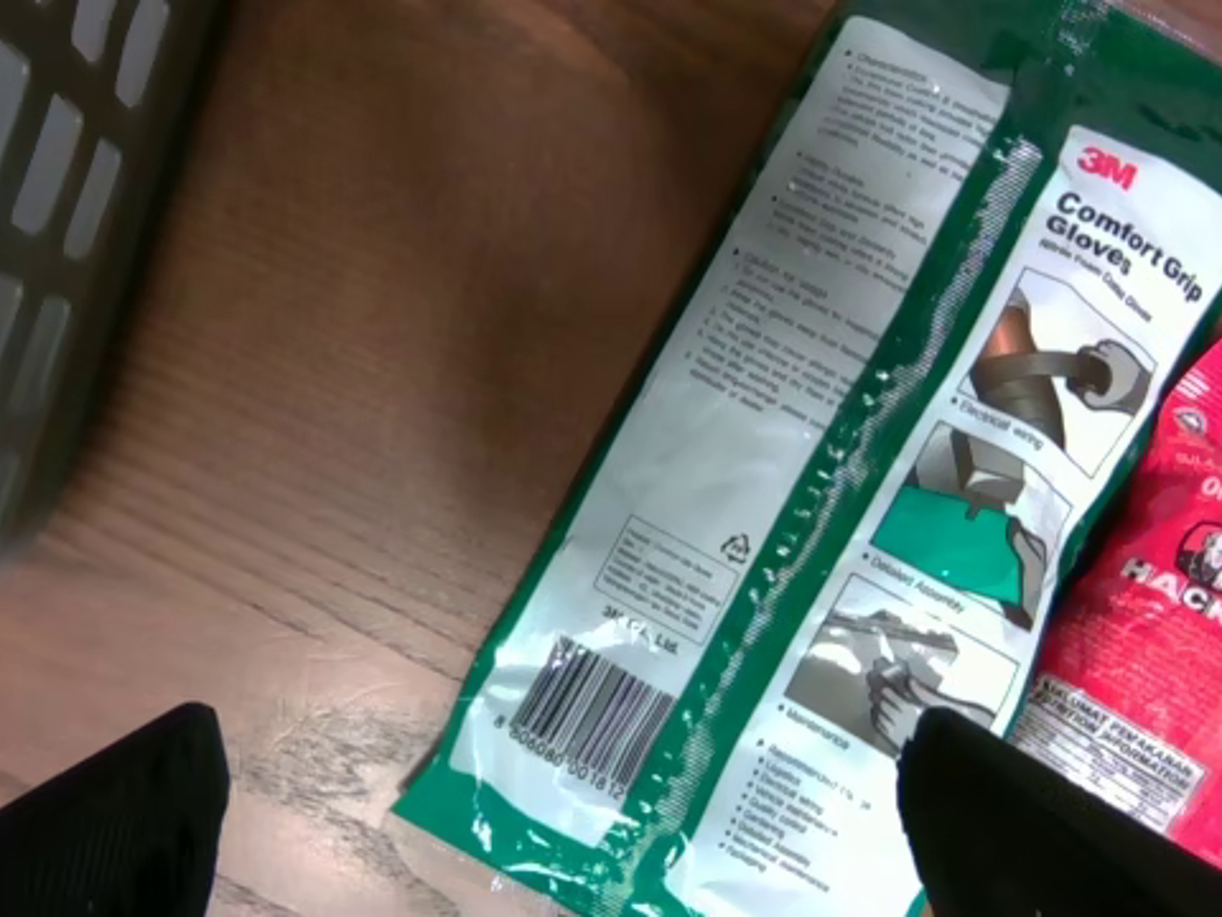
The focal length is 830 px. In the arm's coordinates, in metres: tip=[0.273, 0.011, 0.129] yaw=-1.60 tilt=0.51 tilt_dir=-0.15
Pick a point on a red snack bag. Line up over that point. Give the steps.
Red snack bag: at (1195, 714)
Going straight down, the gripper lands at: (520, 606)
Offset right in the picture: about 0.173 m
Offset up in the picture: about -0.024 m
Picture right, in the arm's axes = (cos(yaw), sin(yaw)) = (cos(-1.60), sin(-1.60)) = (-0.029, -1.000)
Picture up, in the arm's axes = (-sin(yaw), cos(yaw)) = (1.000, -0.029)
Move = offset right * picture right + offset up * picture up = 0.173 * (-0.029, -1.000) + (-0.024) * (1.000, -0.029) = (-0.029, -0.172) m
New position = tip + move = (0.273, 0.011) + (-0.029, -0.172) = (0.244, -0.161) m
Distance to move = sqrt((-0.029)^2 + (-0.172)^2) = 0.174 m
Lined up before moving (within 0.02 m)? 0.174 >= 0.02, so no
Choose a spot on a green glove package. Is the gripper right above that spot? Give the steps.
Green glove package: at (1014, 199)
Going straight down, the gripper lands at: (520, 606)
Offset right in the picture: about 0.135 m
Offset up in the picture: about 0.113 m
Picture right, in the arm's axes = (cos(yaw), sin(yaw)) = (cos(-1.60), sin(-1.60)) = (-0.029, -1.000)
Picture up, in the arm's axes = (-sin(yaw), cos(yaw)) = (1.000, -0.029)
Move = offset right * picture right + offset up * picture up = 0.135 * (-0.029, -1.000) + 0.113 * (1.000, -0.029) = (0.109, -0.138) m
New position = tip + move = (0.273, 0.011) + (0.109, -0.138) = (0.382, -0.127) m
Distance to move = sqrt(0.109^2 + (-0.138)^2) = 0.176 m
Lined up (within 0.02 m)? 0.176 >= 0.02, so no
